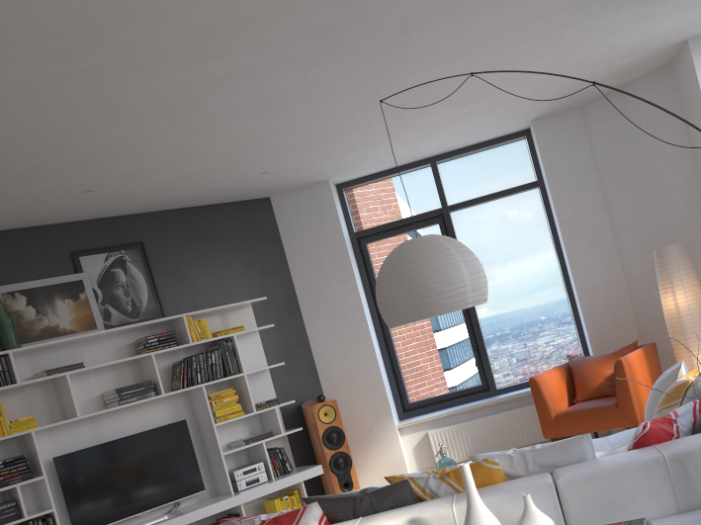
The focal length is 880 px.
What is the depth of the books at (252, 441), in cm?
763.4
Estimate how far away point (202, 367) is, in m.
7.392
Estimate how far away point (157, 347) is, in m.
7.228
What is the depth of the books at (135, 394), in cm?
705.2
